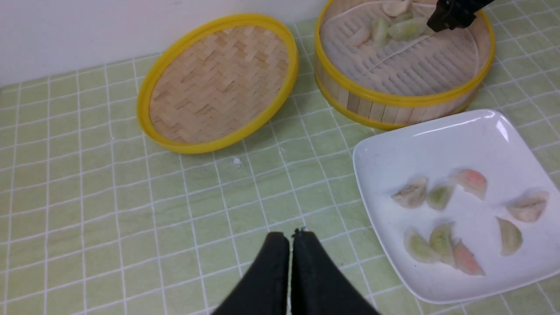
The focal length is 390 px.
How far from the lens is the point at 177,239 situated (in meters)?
0.514

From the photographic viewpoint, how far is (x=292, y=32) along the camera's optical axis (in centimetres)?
69.2

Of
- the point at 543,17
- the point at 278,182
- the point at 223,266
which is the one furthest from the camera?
the point at 543,17

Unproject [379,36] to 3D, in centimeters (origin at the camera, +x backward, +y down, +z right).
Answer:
(-60.9, -19.4, 15.0)

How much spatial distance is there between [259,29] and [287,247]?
0.572 metres

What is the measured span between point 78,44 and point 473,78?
0.595 m

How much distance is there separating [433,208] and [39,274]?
0.507 meters

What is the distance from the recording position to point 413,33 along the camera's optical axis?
2.016 feet

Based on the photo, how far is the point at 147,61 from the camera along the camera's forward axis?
677mm

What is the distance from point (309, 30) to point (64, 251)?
1.671 feet

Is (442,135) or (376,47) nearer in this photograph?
(442,135)

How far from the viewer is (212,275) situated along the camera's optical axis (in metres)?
0.487

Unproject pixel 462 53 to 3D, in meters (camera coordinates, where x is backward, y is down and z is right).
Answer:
(-0.598, -0.164, 0.273)

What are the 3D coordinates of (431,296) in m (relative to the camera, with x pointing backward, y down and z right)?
(-0.450, 0.152, 0.169)

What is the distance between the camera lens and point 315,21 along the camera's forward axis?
0.702 meters

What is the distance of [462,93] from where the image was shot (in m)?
0.533

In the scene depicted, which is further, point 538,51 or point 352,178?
point 538,51

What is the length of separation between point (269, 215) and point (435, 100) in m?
0.267

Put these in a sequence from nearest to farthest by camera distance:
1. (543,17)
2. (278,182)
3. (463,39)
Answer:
(278,182), (463,39), (543,17)

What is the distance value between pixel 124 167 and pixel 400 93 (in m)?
0.413

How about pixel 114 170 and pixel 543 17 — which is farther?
pixel 543 17

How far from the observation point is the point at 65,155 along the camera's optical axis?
590 millimetres

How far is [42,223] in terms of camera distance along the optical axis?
0.536m
